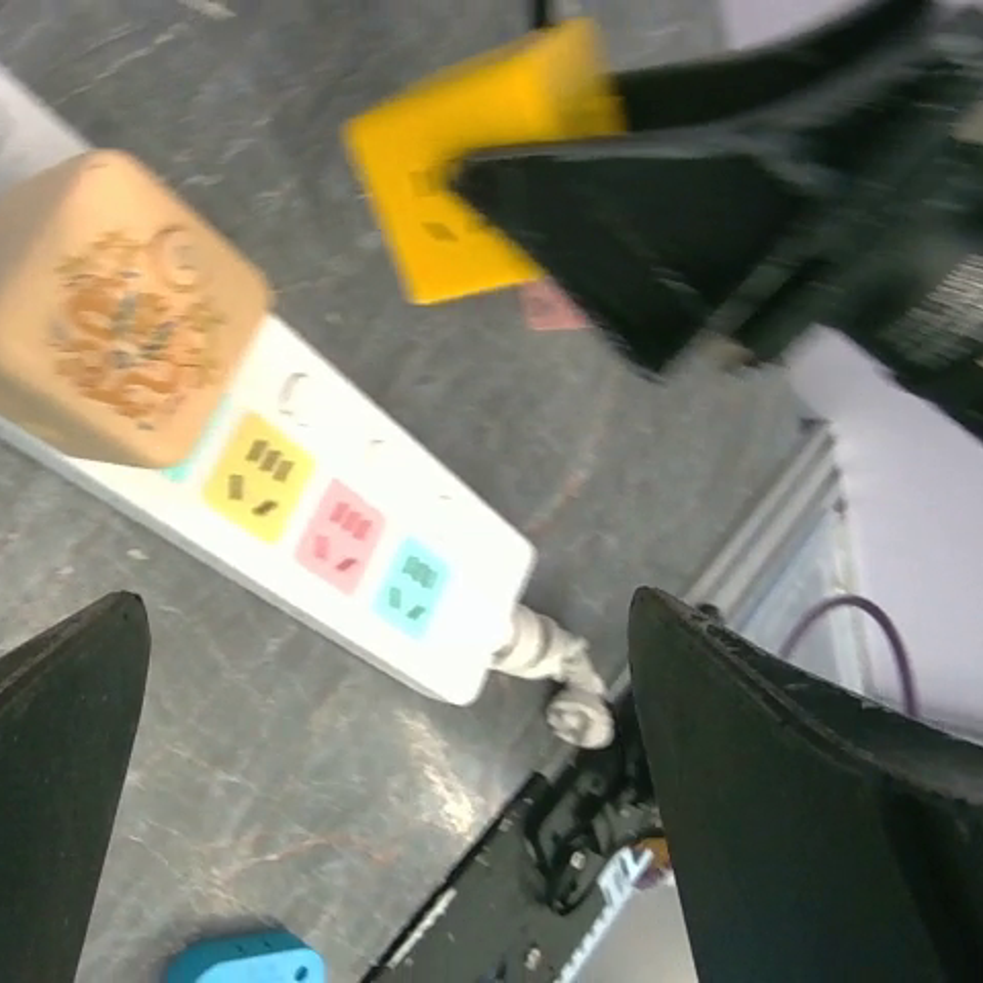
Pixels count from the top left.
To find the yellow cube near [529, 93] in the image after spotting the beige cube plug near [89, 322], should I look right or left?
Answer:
right
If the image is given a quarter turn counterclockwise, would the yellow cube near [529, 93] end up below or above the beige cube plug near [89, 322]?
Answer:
above
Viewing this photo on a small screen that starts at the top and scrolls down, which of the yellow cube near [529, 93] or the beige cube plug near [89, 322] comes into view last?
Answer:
the beige cube plug
